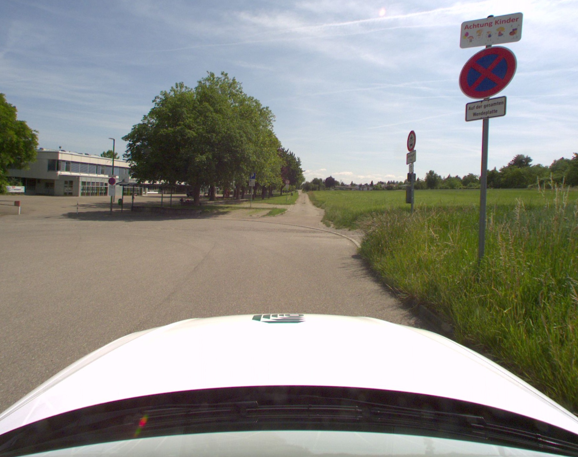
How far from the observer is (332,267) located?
22.6 feet

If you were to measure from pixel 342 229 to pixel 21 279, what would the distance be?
37.4ft

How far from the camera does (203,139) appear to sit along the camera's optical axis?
23.6m

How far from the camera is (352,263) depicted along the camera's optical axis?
7.34 m

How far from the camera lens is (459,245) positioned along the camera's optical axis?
4875 millimetres

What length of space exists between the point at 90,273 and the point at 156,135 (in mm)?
18775

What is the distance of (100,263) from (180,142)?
22.2m

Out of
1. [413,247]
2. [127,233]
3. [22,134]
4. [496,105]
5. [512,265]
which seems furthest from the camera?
[22,134]

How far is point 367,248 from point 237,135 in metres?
19.0

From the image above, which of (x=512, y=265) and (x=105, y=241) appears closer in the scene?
(x=512, y=265)

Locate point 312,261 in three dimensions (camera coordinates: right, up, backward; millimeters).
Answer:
(526, -730, -7544)

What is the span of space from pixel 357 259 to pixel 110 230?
42.2 feet

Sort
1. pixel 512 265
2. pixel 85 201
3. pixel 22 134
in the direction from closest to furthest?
pixel 512 265
pixel 22 134
pixel 85 201

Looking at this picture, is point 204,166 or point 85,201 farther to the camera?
point 85,201

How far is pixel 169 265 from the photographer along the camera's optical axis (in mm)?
7125

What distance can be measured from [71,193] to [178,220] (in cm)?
4594

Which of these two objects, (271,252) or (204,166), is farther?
(204,166)

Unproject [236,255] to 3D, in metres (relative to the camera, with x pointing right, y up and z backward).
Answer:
(-1.38, -0.69, -8.32)

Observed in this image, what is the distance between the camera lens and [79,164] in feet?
193

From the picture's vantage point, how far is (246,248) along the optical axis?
948 centimetres

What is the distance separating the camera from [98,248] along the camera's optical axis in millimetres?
9624

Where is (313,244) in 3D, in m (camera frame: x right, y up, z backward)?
(0.74, -0.48, -10.09)

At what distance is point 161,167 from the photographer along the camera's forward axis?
2344 cm
